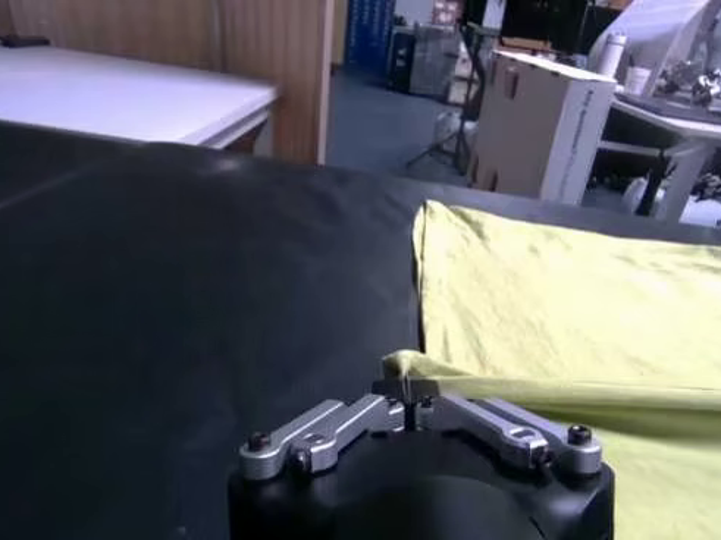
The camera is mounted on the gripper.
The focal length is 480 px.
Input: which of pixel <207, 241> and pixel <546, 185> does the camera see from farther away
(1) pixel <546, 185> (2) pixel <207, 241>
Output: 1
Input: Tell me the distance from the camera to pixel <225, 116>.
(1) 1.346 m (2) 0.787 m
Output: 2
Input: Depth estimate for pixel <433, 245>, please.
(1) 0.887 m (2) 0.413 m
Output: 2
Input: How far back from the lens is pixel <298, 388>?
(1) 0.258 m (2) 0.135 m
Output: 1
Input: What's the z-distance of pixel <237, 24> from the camera?
(1) 0.610 m (2) 1.139 m
Output: 2
